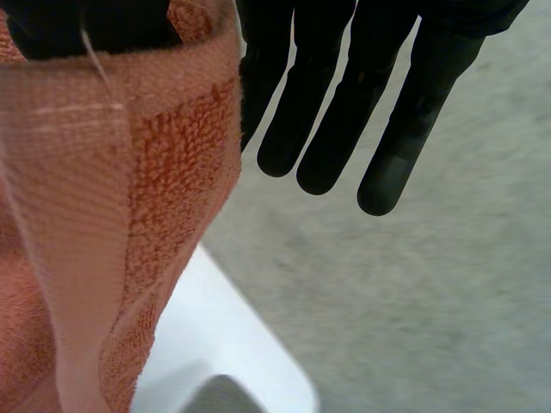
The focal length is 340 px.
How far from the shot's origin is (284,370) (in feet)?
2.070

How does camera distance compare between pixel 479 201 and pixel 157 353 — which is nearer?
pixel 157 353

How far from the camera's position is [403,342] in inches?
24.51

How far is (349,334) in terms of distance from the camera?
2.120 ft

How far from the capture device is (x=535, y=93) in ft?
1.745

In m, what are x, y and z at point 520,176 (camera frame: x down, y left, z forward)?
(-0.044, -0.405, 0.548)

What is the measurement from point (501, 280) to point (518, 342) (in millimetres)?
111

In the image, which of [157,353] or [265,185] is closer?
[157,353]

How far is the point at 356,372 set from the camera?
650mm

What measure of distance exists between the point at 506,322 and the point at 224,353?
47.9cm

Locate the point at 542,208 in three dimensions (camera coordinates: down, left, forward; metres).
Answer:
(0.008, -0.437, 0.543)

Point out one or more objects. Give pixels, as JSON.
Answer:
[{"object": "towel", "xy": [164, 172]}]

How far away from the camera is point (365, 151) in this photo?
60.7 cm

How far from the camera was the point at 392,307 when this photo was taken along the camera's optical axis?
2.040ft

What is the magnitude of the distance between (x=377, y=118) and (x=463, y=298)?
35.0 cm

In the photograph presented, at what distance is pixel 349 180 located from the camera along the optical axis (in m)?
0.617

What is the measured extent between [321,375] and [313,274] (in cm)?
20.8
